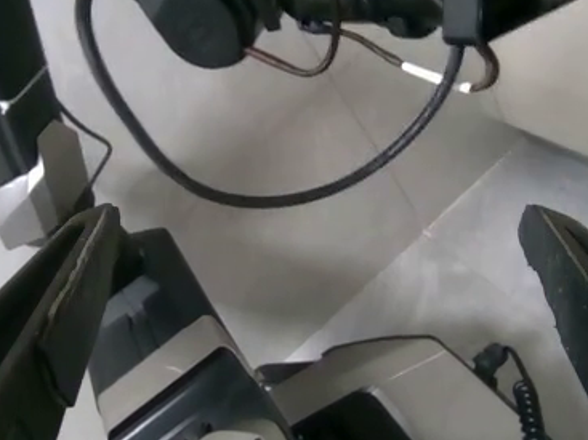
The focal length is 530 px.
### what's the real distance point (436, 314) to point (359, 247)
17.8cm

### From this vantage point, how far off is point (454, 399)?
79.4cm

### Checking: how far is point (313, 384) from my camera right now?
80.3cm

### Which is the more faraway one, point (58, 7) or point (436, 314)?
Point (436, 314)

